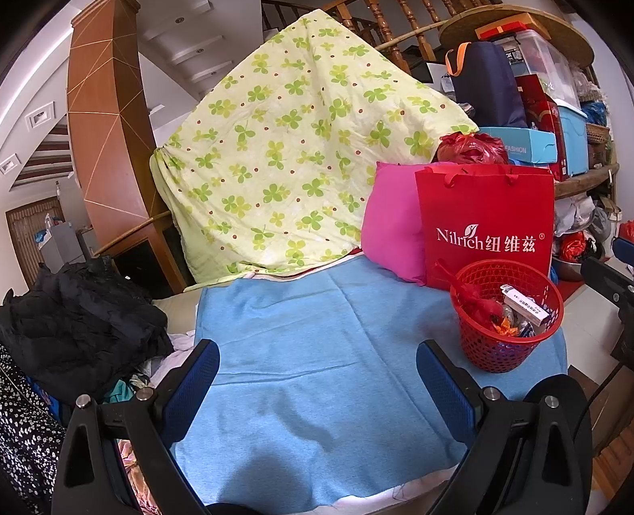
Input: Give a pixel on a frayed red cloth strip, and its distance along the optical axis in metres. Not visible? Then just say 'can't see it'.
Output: can't see it
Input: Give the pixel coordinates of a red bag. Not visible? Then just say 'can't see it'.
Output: x=487, y=222
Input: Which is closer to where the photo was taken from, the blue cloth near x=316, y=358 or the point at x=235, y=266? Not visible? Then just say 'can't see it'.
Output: the blue cloth near x=316, y=358
